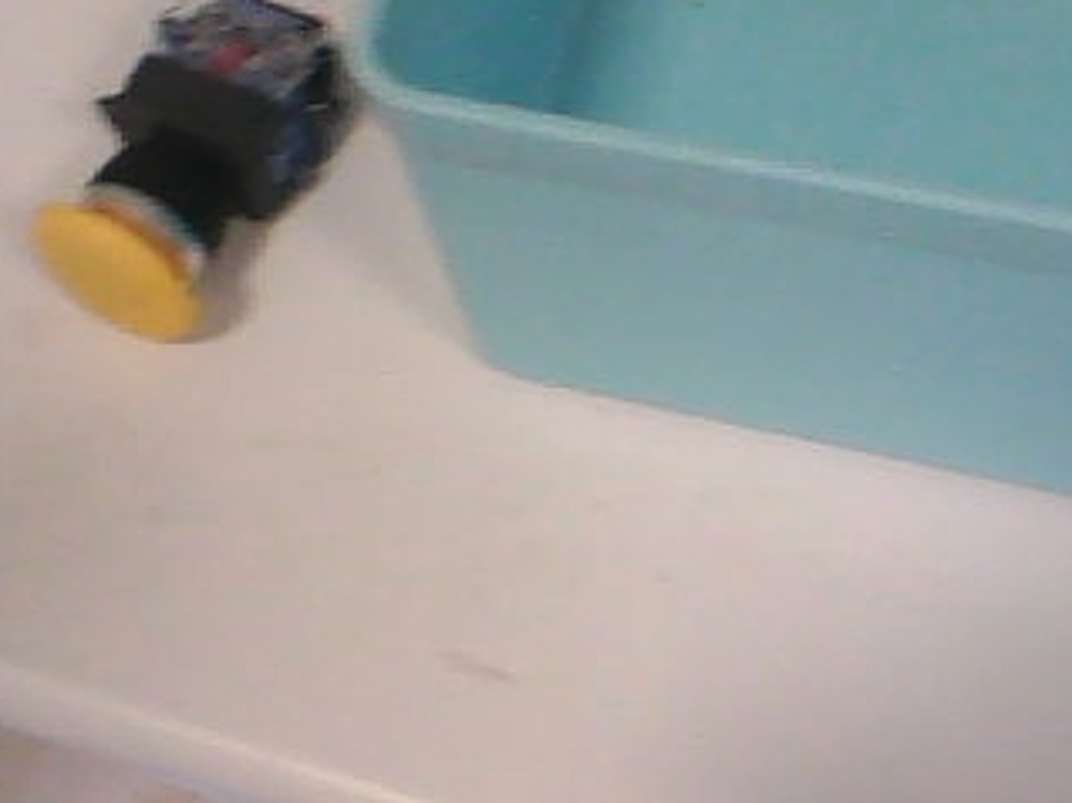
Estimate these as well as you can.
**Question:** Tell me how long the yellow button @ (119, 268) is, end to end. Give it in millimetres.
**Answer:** I'd say 38 mm.

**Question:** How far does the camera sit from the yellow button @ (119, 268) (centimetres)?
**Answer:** 34.7 cm, roughly.

